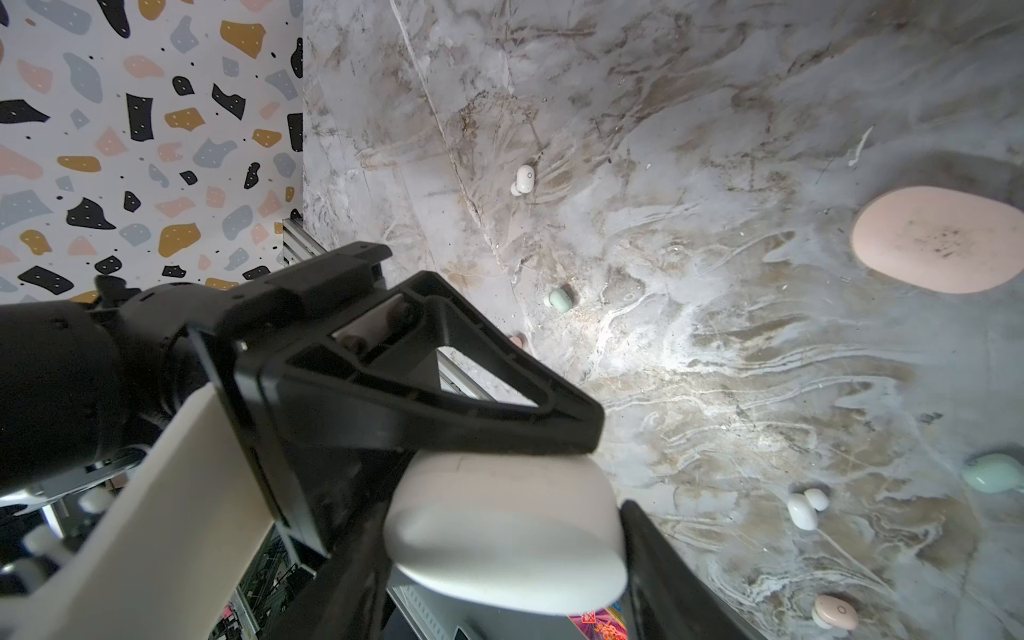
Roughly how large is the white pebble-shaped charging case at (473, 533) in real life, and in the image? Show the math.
Actual size ≈ 5.6 cm
Edges: (384, 532), (623, 537)
Size in the image = sqrt((623 - 384)^2 + (537 - 532)^2) = 239 px
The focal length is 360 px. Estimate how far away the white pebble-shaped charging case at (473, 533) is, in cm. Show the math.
Distance = focal length * actual size / size in the image = 360 * 5.6 / 239 = 8.4 cm
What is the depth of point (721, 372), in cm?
25.9
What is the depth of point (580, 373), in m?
0.333
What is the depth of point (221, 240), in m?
0.601
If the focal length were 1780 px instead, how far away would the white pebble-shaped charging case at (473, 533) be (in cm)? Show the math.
Distance = focal length * actual size / size in the image = 1780 * 5.6 / 239 = 41.7 cm
